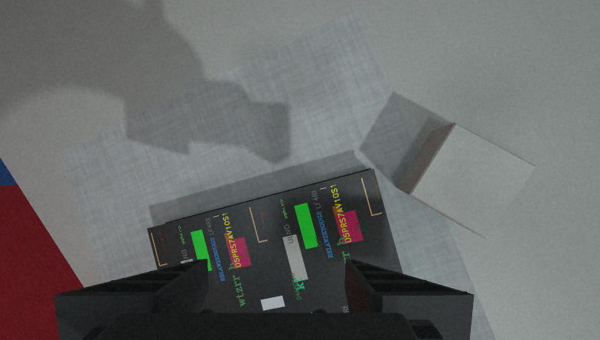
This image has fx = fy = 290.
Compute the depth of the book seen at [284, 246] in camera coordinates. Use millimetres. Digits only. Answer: 227
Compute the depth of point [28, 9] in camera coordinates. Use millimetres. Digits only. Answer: 292
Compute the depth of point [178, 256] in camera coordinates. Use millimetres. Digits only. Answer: 243
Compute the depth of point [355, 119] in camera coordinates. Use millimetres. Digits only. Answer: 241
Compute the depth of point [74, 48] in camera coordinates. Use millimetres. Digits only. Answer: 284
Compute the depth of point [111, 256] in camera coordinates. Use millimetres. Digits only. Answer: 283
